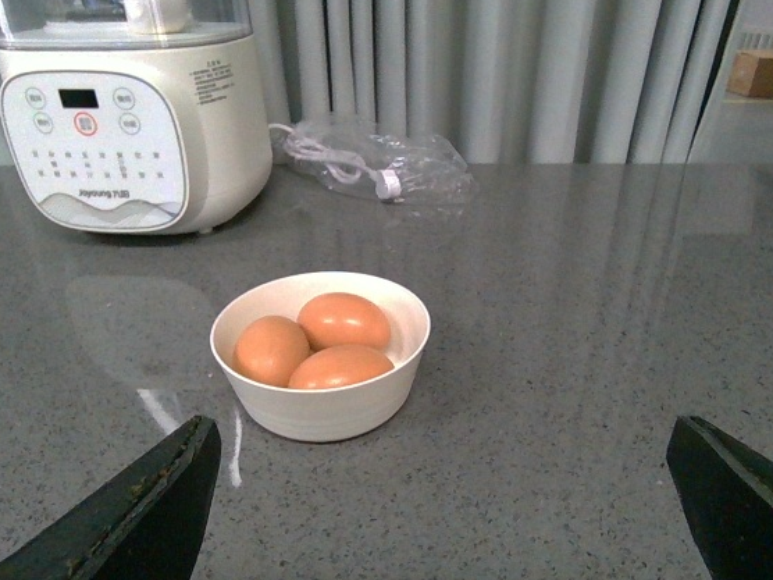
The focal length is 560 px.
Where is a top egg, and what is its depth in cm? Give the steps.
Location: (337, 317)
Opposite edges: (298, 321), (387, 319)
Span in the image = sqrt((387 - 298)^2 + (321 - 319)^2) = 89 px
Real span: about 5.1 cm
Distance from the camera = focal length * real span / span in the image = 560 * 5.1 / 89 = 32.1 cm
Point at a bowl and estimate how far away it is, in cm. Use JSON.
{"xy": [330, 415], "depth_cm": 26.5}
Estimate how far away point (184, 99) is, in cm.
43.0
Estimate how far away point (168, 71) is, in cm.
41.8
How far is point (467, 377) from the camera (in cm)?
33.3
